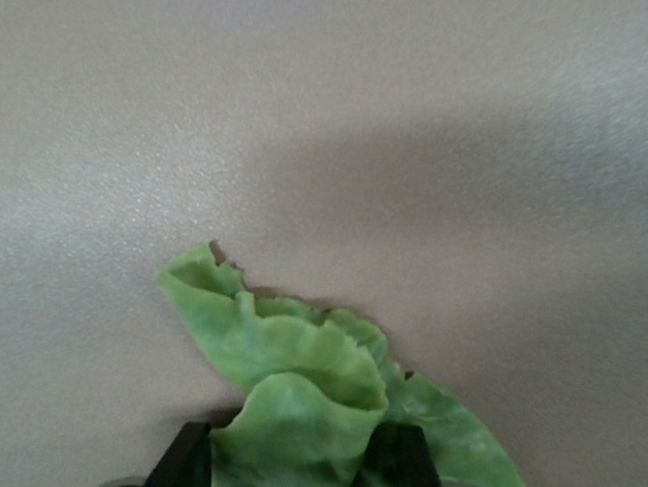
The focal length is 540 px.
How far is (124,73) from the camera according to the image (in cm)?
14.7

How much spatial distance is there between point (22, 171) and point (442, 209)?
0.116 metres

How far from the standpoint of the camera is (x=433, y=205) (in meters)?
0.147

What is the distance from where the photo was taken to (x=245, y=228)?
149 millimetres

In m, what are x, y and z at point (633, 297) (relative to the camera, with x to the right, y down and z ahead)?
(0.086, 0.015, 0.146)

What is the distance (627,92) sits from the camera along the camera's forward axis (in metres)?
0.142

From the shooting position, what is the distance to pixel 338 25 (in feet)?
0.471

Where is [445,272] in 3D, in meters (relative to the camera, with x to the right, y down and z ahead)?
(0.034, 0.008, 0.148)

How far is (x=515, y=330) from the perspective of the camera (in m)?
0.148

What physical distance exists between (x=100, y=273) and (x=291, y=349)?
0.197 feet

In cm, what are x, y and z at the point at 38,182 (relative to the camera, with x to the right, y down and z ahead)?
(-7.9, -1.7, 15.0)

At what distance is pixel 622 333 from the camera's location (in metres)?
0.147

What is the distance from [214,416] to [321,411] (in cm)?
4.1

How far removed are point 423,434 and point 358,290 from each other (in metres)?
0.044

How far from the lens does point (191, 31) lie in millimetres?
145

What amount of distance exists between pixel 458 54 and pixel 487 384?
0.091 meters

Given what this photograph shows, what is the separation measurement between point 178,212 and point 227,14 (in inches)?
2.13

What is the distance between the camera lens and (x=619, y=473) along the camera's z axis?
15.1 centimetres
